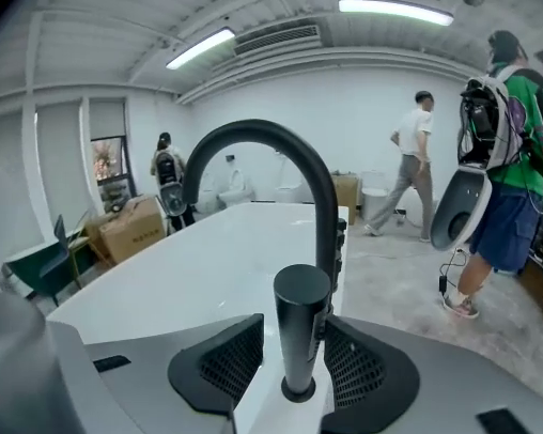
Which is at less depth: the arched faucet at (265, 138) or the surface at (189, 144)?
The arched faucet at (265, 138) is nearer.

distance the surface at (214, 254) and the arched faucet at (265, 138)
The distance is about 0.84m.

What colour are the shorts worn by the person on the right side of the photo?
Dark blue

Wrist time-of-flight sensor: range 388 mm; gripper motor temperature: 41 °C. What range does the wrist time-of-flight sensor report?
The wrist time-of-flight sensor reports a range of 388 mm.

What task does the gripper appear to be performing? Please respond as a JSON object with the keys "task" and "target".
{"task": "approaching or grasping a fixture", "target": "black faucet"}

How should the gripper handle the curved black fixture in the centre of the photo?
It should close its jaws gently around the upright cylindrical part and avoid applying excessive force to the curved spout.

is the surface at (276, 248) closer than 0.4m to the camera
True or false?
false

